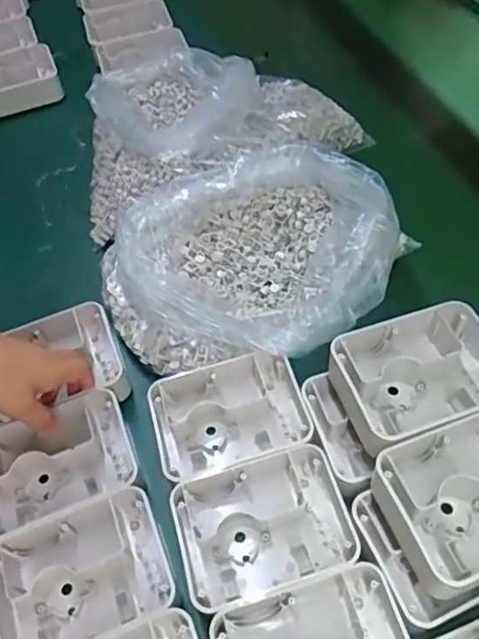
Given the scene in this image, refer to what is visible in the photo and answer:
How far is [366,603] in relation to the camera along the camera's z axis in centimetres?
43.9

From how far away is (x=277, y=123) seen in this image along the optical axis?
2.172 ft

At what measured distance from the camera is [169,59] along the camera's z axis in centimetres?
81.4

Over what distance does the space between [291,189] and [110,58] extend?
39.6 centimetres

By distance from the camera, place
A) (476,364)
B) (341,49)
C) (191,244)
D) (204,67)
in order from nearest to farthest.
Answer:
(476,364) < (191,244) < (204,67) < (341,49)

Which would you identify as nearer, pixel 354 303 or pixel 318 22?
pixel 354 303

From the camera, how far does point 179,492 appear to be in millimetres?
467

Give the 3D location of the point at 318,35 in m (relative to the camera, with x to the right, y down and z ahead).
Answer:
(0.134, -0.481, 1.003)

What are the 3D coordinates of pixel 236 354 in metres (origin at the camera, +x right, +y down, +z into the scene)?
(-0.003, 0.031, 0.542)

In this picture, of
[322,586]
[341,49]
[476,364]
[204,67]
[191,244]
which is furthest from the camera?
[341,49]

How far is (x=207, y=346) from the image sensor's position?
0.546 metres

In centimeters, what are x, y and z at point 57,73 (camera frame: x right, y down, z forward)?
(-26.4, -35.8, 86.5)

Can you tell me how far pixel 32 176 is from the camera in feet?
2.574

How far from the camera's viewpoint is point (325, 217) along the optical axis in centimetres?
63.1

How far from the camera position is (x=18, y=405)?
0.453 m

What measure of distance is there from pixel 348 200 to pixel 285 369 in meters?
0.199

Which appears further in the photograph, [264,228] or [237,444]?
[264,228]

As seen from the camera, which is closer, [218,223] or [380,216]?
[380,216]

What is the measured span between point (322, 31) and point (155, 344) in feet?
2.296

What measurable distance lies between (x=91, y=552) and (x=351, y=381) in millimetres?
247

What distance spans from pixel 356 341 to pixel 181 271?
0.196m

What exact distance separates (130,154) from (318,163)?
22.8cm

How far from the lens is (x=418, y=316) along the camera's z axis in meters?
0.502
